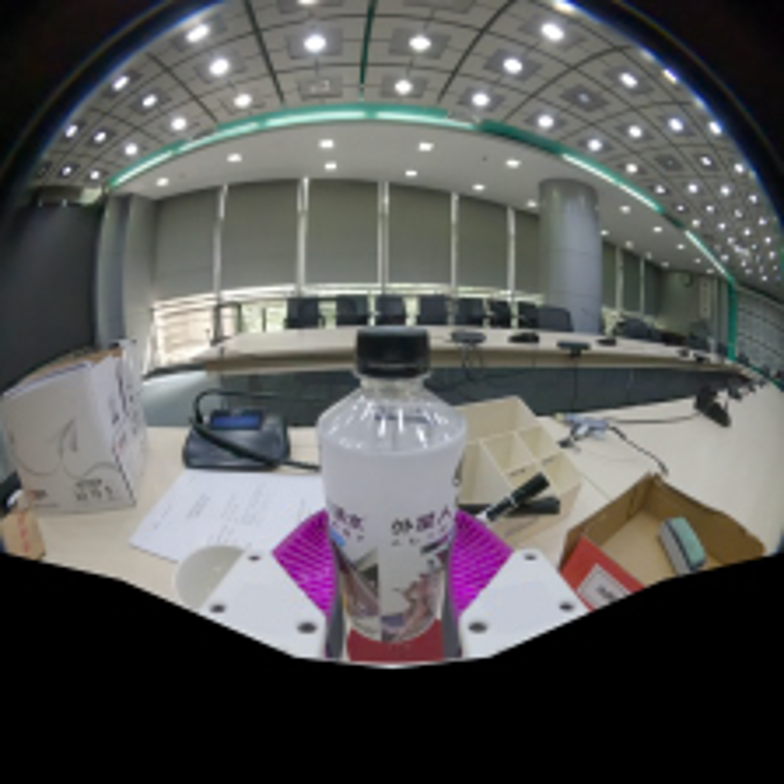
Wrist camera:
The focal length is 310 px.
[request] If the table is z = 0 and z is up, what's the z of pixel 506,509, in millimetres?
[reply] 74 mm.
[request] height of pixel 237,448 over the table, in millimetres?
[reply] 35 mm.
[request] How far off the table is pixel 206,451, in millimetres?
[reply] 28 mm.
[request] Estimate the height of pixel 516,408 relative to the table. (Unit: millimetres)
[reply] 104 mm.
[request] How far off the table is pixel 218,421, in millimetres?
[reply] 60 mm.
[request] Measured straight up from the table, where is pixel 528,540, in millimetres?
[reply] 0 mm.
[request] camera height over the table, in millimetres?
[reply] 266 mm.
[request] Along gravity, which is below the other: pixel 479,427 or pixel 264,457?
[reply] Pixel 264,457.
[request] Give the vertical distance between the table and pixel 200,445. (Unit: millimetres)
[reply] 34 mm.
